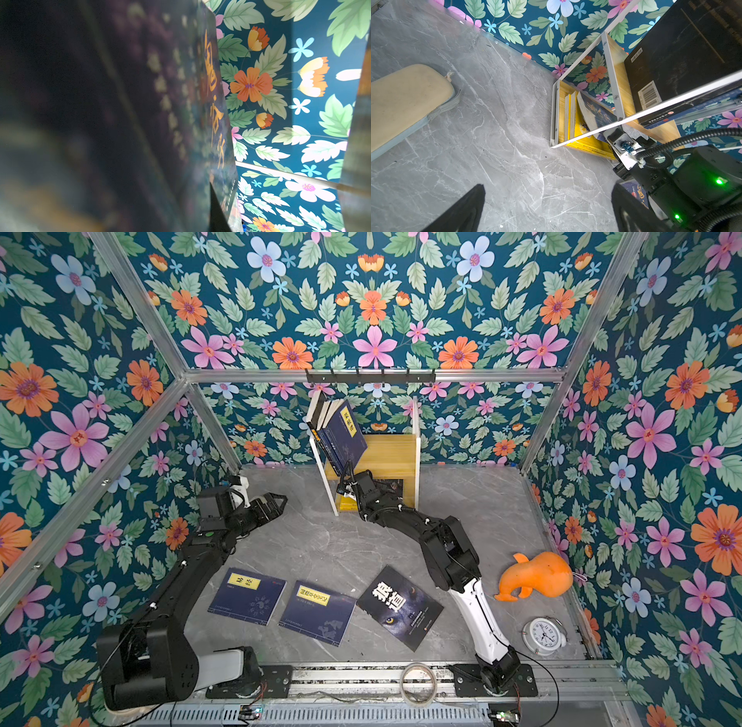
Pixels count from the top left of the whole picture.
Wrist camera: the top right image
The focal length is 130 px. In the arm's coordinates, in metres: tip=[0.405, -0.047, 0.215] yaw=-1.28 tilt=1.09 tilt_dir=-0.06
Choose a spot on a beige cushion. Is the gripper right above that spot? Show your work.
Beige cushion: at (407, 96)
Where the gripper would land: (486, 195)
Gap right in the picture ≈ -0.144 m
Gap up in the picture ≈ 0.117 m
Picture right, in the arm's axes = (cos(yaw), sin(yaw)) = (cos(-1.28), sin(-1.28)) = (0.287, -0.958)
Picture up, in the arm's axes = (-sin(yaw), cos(yaw)) = (0.958, 0.287)
Move = gap right × picture right + gap up × picture up = -0.144 × (0.287, -0.958) + 0.117 × (0.958, 0.287) = (0.071, 0.172) m
New position = tip + move = (0.405, -0.047) + (0.071, 0.172) = (0.476, 0.125) m
Length of the move = √(0.071² + 0.172²) = 0.186 m
Lined up (within 0.02 m)? 0.186 ≥ 0.02, so no
